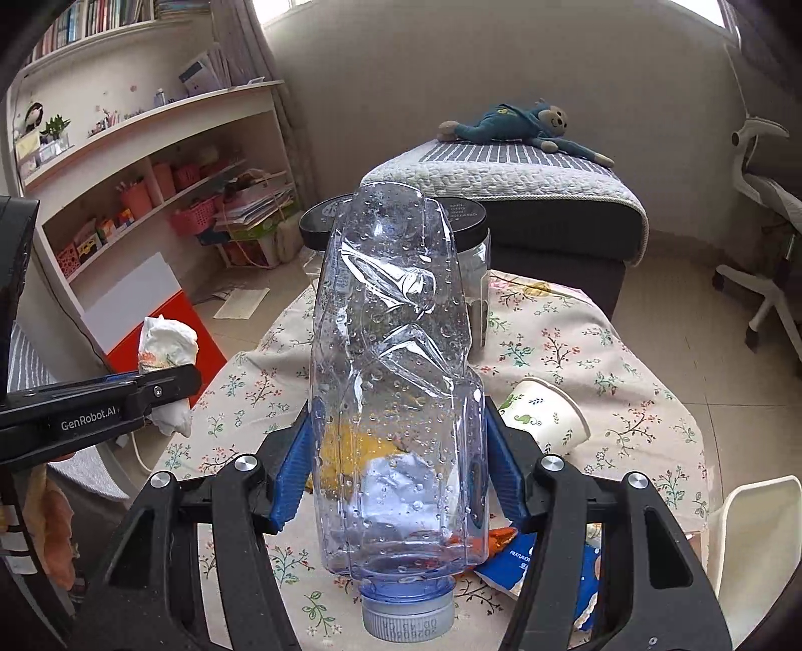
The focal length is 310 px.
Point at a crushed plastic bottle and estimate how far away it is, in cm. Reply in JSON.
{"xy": [399, 468], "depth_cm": 8.3}
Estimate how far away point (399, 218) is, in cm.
12.9
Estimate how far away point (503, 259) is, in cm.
56.3
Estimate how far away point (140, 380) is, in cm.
10.1
